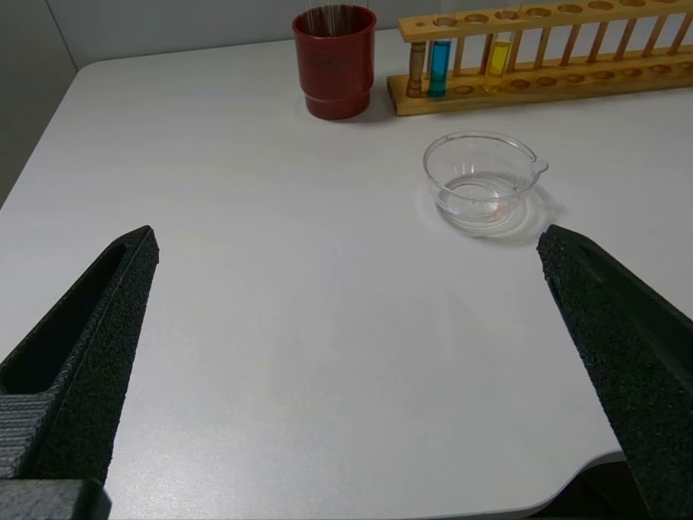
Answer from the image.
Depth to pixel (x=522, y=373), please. 31 cm.
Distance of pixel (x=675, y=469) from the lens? 8 cm.
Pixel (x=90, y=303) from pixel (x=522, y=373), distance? 28 cm.
